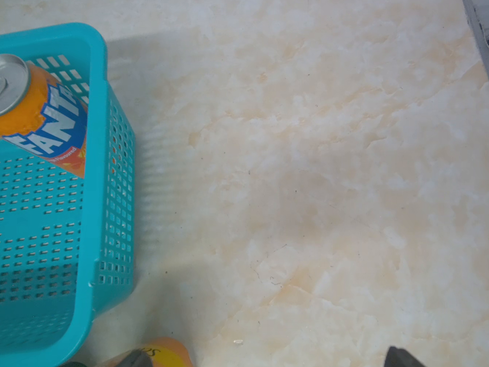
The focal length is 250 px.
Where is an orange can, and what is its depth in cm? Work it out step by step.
Pixel: (16, 97)
Edge pixels: (16, 145), (51, 75)
Size in pixels = sqrt((51 - 16)**2 + (145 - 75)**2) = 78 px
Actual size ~ 6.2 cm
Depth = focal length * actual size / size in pixels = 250 * 6.2 / 78 = 19.9 cm
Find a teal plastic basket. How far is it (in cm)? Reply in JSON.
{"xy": [29, 232], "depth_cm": 29.0}
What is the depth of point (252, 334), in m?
0.248
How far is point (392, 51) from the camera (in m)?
0.300
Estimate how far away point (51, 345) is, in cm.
16.3
